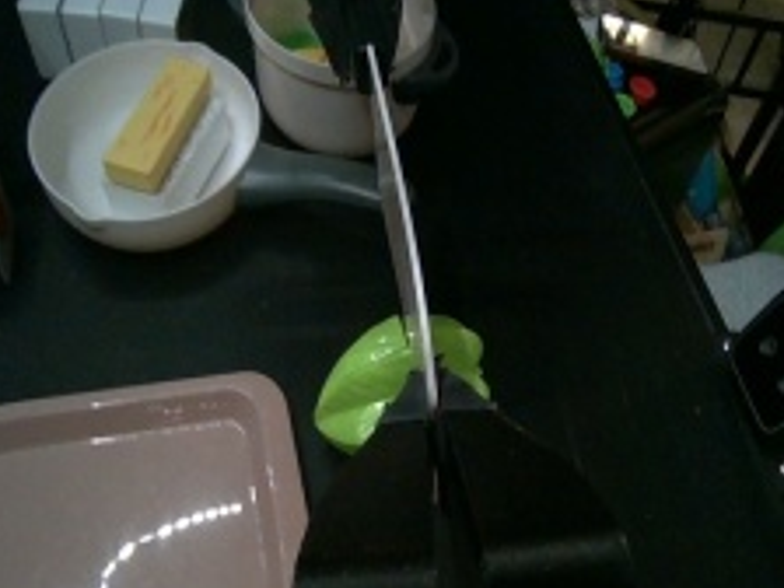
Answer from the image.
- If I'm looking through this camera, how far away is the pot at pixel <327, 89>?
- About 30.5 cm from the camera.
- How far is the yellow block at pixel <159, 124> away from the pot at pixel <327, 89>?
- It comes to 8.9 cm.
